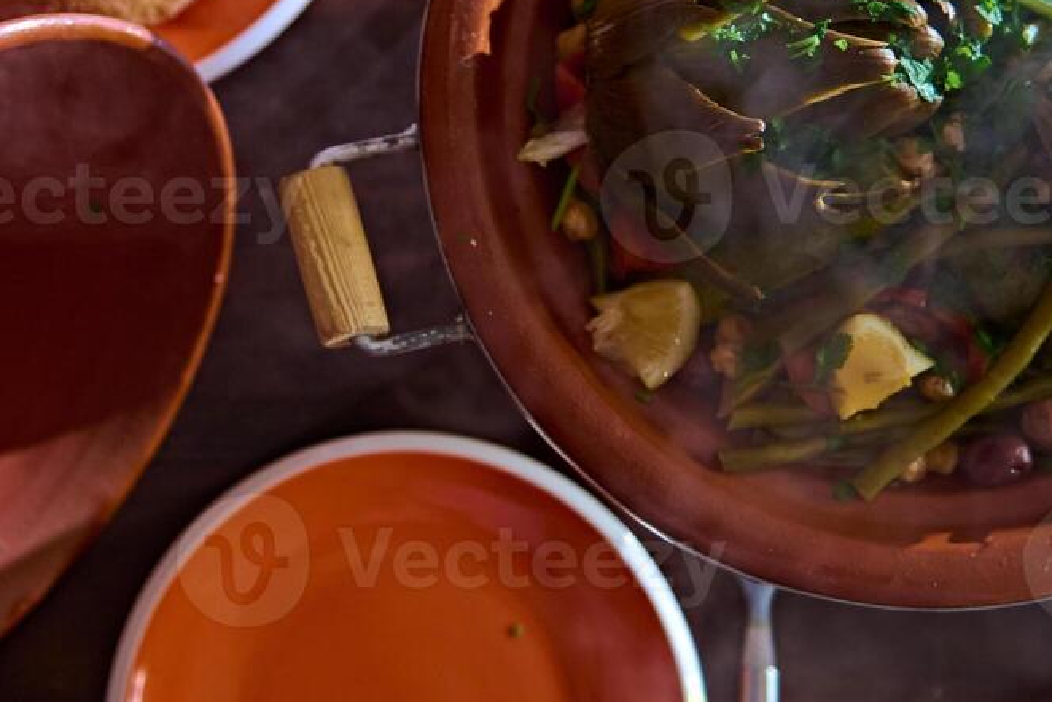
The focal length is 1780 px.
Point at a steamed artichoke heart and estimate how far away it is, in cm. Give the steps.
Position in the image: (748, 91)
Edges: (594, 158), (941, 31)
Span in the image = √((941 − 594)² + (158 − 31)²) = 370 px
Actual span ≈ 9.7 cm
Depth = focal length × actual span / span in the image = 1780 × 9.7 / 370 = 46.7 cm
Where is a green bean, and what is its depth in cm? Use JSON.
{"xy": [981, 384], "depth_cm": 50.2}
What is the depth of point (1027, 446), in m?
0.511
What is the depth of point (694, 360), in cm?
52.1
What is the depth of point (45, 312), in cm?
58.9
